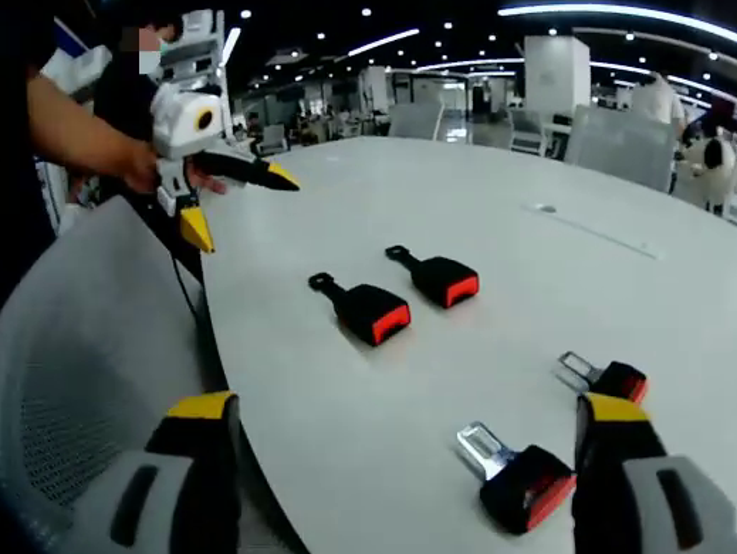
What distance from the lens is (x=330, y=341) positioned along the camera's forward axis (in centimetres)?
30.9

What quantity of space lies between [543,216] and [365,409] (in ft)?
1.700

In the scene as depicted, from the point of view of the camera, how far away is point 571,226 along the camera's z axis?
47.9 centimetres

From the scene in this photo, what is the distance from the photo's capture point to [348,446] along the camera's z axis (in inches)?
8.06

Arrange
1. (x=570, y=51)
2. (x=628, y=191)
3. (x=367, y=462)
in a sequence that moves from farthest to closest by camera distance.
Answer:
(x=570, y=51), (x=628, y=191), (x=367, y=462)

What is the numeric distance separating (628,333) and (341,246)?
0.443 metres

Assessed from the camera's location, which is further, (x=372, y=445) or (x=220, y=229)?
(x=220, y=229)

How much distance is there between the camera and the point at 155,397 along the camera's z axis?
0.204 m

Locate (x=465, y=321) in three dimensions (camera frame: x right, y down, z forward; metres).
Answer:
(0.104, 0.049, 0.309)

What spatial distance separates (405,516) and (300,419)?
0.118m

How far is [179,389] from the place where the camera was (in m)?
0.255

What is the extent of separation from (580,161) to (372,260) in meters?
0.977

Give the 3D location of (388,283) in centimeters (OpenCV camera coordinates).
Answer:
(2.6, 0.8, 38.8)

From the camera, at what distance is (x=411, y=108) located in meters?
1.579

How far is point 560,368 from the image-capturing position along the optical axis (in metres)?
0.231

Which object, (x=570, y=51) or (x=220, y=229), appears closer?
(x=220, y=229)

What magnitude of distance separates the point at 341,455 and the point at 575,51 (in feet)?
17.086

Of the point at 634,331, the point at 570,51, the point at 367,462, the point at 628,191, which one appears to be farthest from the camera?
the point at 570,51

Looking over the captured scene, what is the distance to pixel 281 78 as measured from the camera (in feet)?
18.024

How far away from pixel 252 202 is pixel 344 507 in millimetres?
835

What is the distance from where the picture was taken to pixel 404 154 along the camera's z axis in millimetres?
1196

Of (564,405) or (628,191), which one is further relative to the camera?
(628,191)

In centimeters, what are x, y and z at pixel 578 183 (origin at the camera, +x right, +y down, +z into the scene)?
(64.2, -28.4, 72.1)
